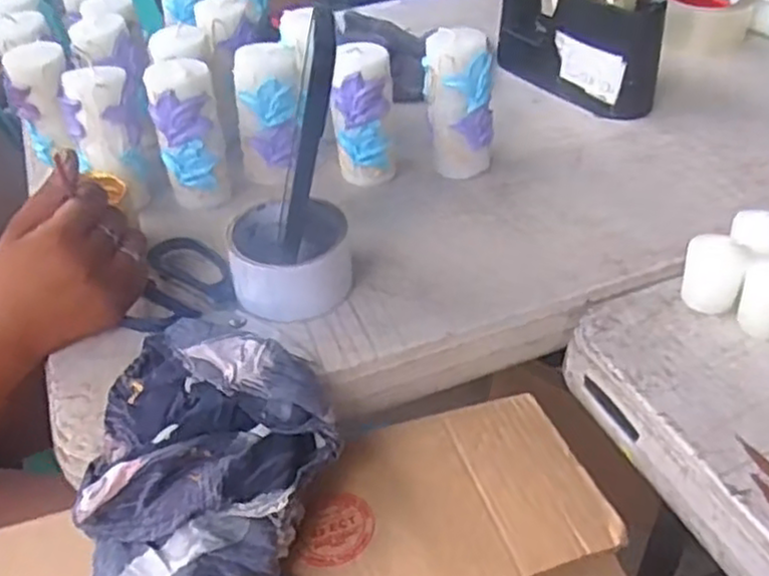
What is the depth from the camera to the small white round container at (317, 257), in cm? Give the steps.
Opposite edges: (228, 260), (351, 260)
Actual size across the view ≈ 8.5 cm
Size in pixels = 351 - 228 = 123 px
Focal length ≈ 740 px
Distance = focal length * actual size / size in pixels = 740 * 8.5 / 123 = 51.1 cm
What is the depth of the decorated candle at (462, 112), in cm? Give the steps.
Opposite edges: (457, 27), (459, 179)
Actual size across the view ≈ 12.5 cm
Size in pixels = sqrt((459 - 457)^2 + (179 - 27)^2) = 152 px
Distance = focal length * actual size / size in pixels = 740 * 12.5 / 152 = 60.9 cm
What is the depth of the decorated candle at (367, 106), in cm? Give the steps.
Opposite edges: (360, 41), (364, 186)
Actual size across the view ≈ 11.7 cm
Size in pixels = sqrt((364 - 360)^2 + (186 - 41)^2) = 145 px
Distance = focal length * actual size / size in pixels = 740 * 11.7 / 145 = 59.7 cm
